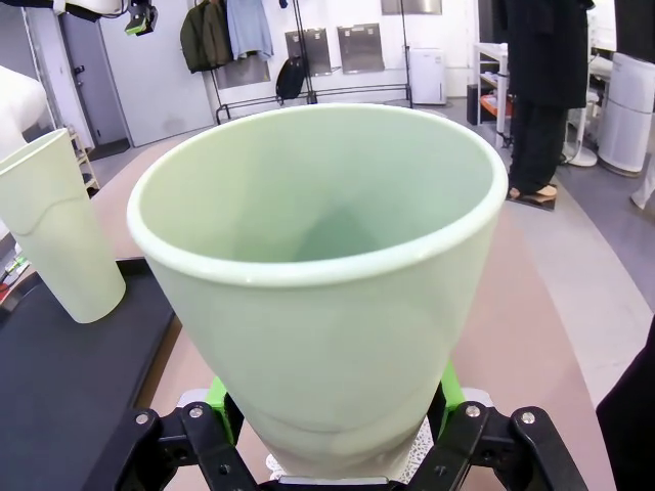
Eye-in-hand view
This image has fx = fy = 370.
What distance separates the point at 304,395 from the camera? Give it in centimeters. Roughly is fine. 7 cm
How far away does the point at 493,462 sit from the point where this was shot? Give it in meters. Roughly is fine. 0.09 m
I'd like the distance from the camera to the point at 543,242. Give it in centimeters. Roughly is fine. 157 cm
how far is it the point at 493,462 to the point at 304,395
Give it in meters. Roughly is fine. 0.06 m
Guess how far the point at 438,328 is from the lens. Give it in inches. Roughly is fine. 3 in
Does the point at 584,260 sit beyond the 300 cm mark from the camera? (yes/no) no
